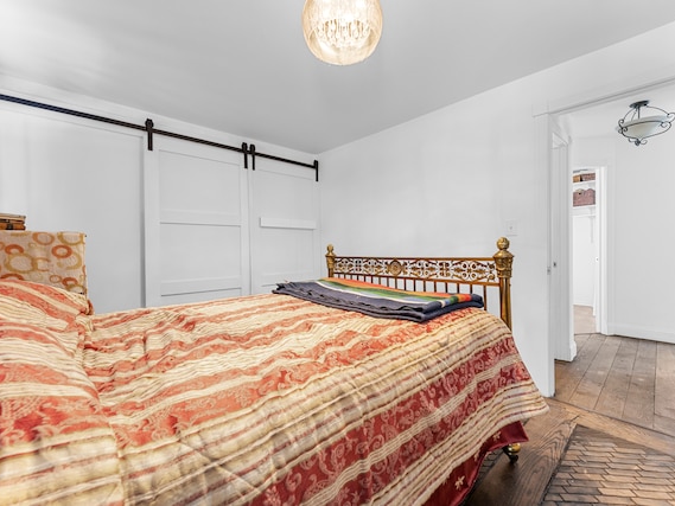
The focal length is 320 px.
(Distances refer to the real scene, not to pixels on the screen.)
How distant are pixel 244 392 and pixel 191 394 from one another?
11cm

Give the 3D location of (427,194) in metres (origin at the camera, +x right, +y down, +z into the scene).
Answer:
(0.85, -0.55, 2.98)

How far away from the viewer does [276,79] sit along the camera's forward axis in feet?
7.69

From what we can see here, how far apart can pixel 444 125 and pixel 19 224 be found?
10.3ft

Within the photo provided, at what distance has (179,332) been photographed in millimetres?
1243

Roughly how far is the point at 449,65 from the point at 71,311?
255 centimetres

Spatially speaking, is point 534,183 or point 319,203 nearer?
point 534,183

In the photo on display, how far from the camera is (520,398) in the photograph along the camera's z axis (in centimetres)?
141

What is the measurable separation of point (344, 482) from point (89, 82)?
9.83 ft

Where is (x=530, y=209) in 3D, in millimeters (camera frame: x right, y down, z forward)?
(1432, -325, 2321)

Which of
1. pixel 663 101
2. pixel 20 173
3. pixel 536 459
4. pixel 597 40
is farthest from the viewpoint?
pixel 663 101

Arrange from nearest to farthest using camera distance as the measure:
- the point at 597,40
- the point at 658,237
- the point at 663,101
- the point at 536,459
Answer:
the point at 536,459 → the point at 597,40 → the point at 663,101 → the point at 658,237

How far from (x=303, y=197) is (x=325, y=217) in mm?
382

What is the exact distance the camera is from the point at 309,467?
2.26 ft

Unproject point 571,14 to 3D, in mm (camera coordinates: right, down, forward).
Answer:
(1274, -1300, 1706)

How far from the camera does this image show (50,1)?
1577 mm

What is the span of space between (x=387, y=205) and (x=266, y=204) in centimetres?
138

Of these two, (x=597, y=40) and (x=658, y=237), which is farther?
(x=658, y=237)

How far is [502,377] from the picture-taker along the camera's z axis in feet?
4.55

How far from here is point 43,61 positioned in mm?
2066

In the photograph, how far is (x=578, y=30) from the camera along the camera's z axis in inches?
72.2

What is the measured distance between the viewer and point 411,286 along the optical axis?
9.49 feet

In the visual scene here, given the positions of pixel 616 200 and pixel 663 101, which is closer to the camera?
pixel 663 101
